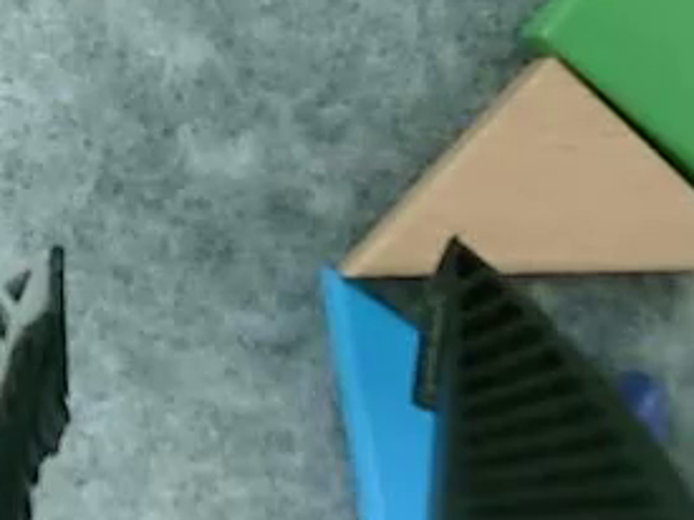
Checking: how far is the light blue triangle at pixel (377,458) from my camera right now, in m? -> The depth is 0.14 m.
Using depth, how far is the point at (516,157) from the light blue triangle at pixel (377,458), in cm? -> About 4 cm apart.
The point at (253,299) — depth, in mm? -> It's 140 mm away.
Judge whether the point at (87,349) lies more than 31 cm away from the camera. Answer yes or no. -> No
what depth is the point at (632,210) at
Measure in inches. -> That's 5 in.
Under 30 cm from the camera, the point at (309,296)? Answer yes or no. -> Yes
